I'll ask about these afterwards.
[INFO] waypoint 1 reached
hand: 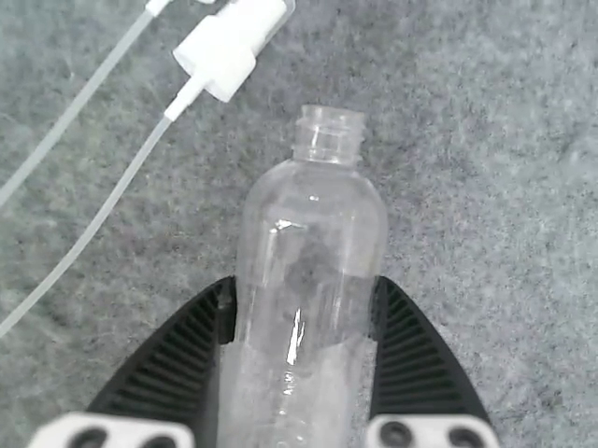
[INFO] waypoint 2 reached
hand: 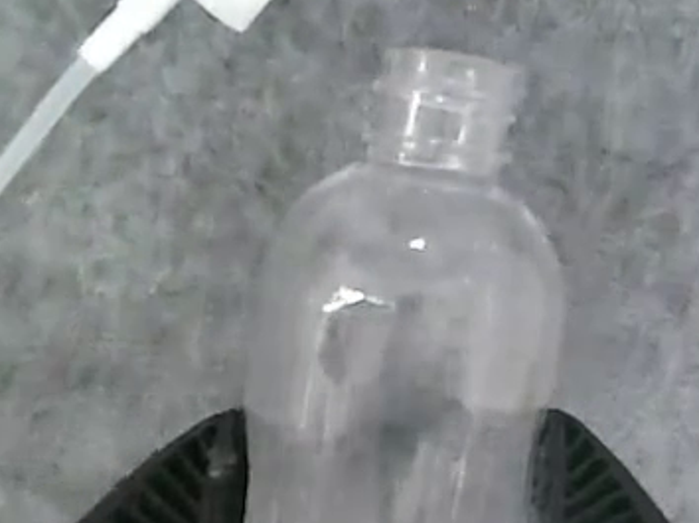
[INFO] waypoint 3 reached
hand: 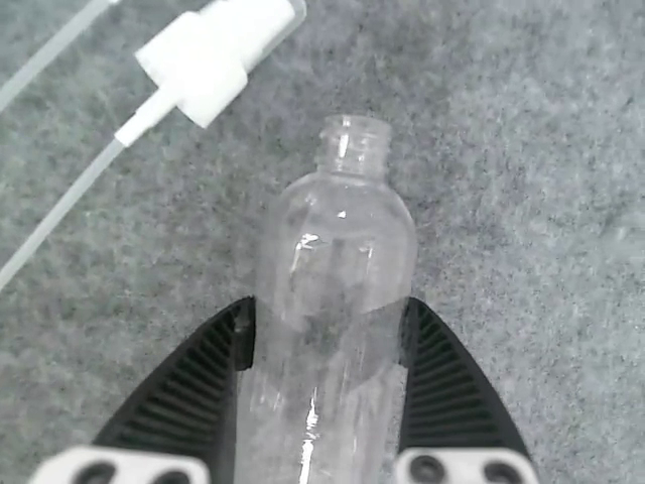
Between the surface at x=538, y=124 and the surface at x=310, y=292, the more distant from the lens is the surface at x=538, y=124.
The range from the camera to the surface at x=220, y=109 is 5 inches.
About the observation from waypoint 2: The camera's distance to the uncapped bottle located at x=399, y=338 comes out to 5 inches.
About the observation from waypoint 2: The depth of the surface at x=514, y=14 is 6 inches.
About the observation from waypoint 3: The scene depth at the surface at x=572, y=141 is 6 inches.
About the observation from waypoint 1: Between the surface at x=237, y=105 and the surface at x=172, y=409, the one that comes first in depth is the surface at x=172, y=409.
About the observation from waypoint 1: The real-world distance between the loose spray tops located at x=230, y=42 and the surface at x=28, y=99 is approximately 3 inches.
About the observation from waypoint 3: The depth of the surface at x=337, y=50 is 5 inches.
